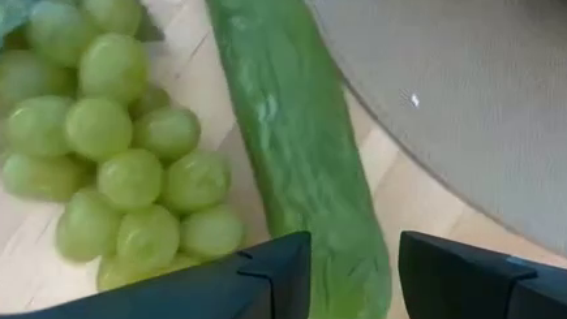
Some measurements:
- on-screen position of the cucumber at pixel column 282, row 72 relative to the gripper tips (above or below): above
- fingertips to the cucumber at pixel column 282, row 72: 6 cm
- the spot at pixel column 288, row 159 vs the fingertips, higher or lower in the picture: higher
